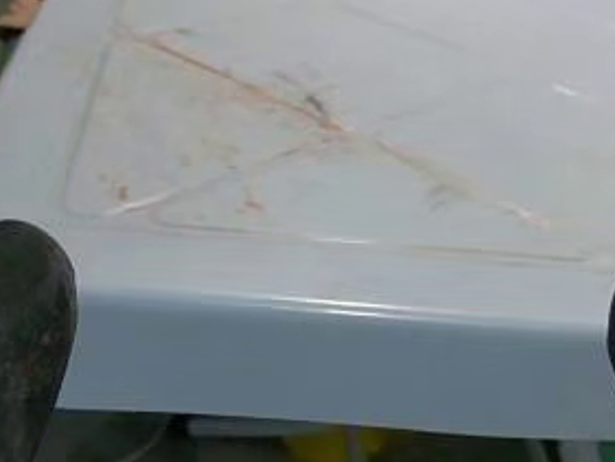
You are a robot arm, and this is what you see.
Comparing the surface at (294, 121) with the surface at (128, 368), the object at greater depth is the surface at (294, 121).
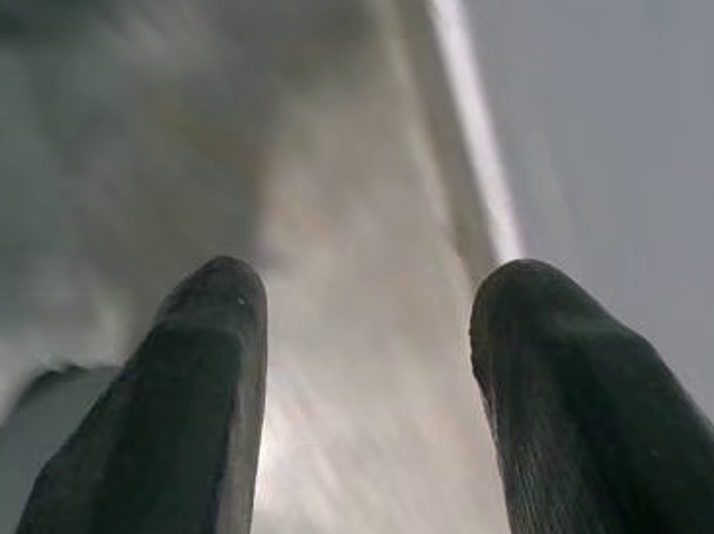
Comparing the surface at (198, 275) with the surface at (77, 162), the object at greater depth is the surface at (77, 162).
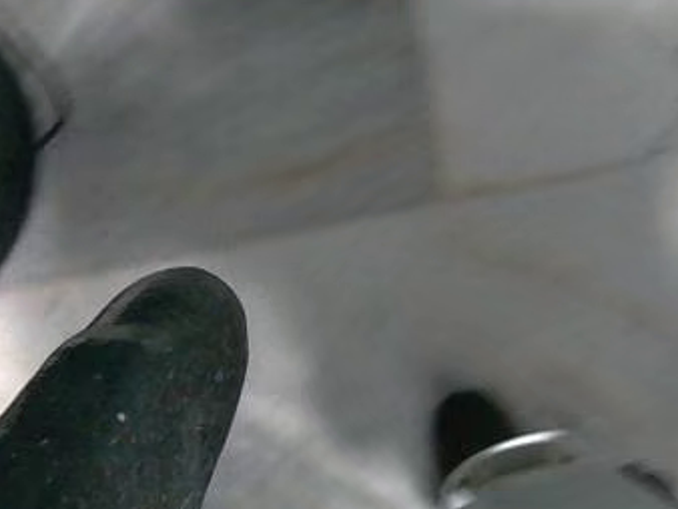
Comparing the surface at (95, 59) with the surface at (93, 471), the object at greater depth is the surface at (95, 59).
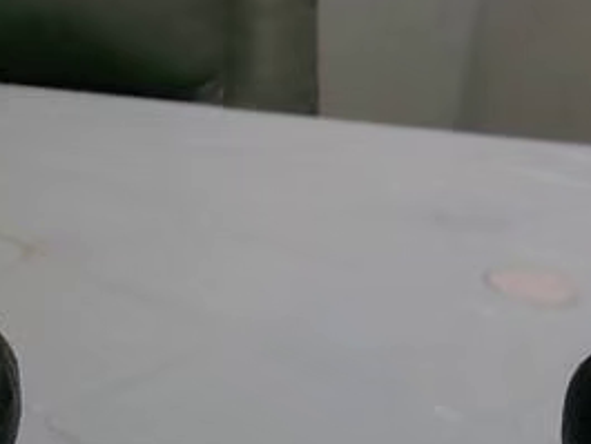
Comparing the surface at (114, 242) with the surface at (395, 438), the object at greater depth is the surface at (114, 242).
